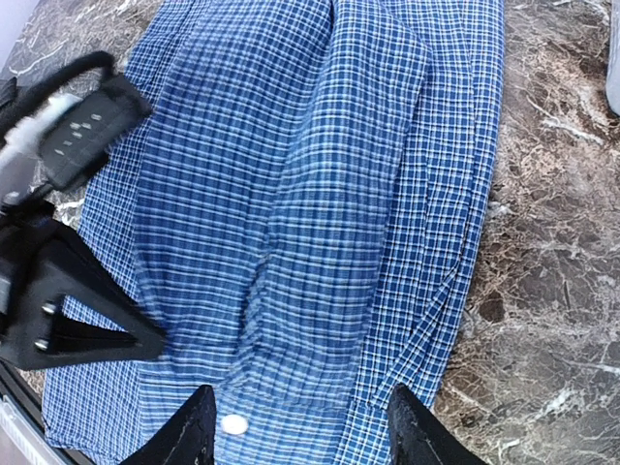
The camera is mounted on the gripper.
> How far from the camera would you say the point at (272, 295) is?
171 mm
> Identify the one closer to the camera: the point at (543, 167) or the point at (89, 108).
the point at (89, 108)
> Estimate how far the point at (543, 167) lies from the point at (407, 369) in the physical scene.
143 mm
> Distance of the point at (219, 147) from the lens?
180 mm
> For this image, determine the depth of the point at (407, 369).
159 mm
> Compute the depth of the point at (378, 155) in camera coordinates.
169 mm
